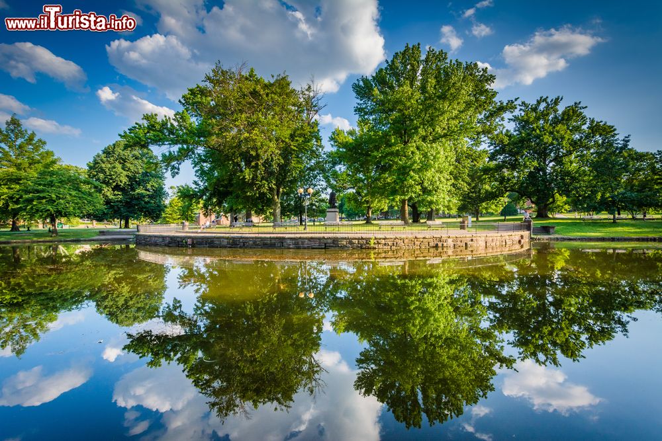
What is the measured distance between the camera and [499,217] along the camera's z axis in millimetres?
57438

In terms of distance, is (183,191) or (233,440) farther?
(183,191)

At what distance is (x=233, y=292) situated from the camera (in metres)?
8.91

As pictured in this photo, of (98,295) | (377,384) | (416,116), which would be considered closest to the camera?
(377,384)

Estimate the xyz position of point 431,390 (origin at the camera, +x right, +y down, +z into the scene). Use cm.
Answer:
(150, 253, 397)

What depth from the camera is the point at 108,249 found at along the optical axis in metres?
21.6

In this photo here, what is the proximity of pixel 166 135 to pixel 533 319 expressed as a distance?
32641mm

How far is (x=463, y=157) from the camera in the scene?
3228cm

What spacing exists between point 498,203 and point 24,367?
64200 mm

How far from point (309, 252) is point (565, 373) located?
14.6m

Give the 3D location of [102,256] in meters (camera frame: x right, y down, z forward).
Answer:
(-15.20, 2.38, 17.70)

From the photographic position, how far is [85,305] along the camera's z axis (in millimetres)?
8039

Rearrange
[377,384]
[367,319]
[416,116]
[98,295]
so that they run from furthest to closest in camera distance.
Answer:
1. [416,116]
2. [98,295]
3. [367,319]
4. [377,384]

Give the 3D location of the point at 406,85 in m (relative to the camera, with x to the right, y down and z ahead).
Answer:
(7.08, -12.61, 24.88)

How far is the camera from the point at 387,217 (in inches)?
3140

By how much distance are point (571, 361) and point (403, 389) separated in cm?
331

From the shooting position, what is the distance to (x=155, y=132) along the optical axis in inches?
1059

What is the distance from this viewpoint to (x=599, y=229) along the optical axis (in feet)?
91.6

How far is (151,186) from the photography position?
1773 inches

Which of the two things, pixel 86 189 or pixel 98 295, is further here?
pixel 86 189

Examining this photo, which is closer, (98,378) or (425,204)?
(98,378)

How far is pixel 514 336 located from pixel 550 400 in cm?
200

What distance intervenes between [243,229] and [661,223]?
44.7 meters
